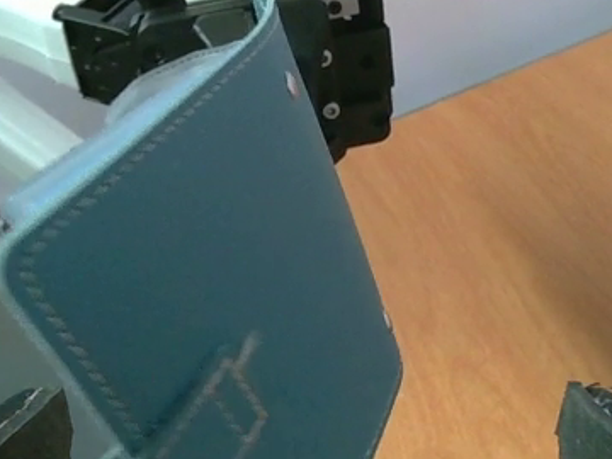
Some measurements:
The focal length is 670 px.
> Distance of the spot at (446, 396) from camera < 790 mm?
Yes.
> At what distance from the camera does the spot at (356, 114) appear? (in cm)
~27.5 cm.
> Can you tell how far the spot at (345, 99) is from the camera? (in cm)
~27.7 cm.
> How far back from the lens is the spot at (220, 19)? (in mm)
~237 mm.
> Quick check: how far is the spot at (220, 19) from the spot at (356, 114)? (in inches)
~2.8 in.
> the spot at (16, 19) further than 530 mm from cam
No.
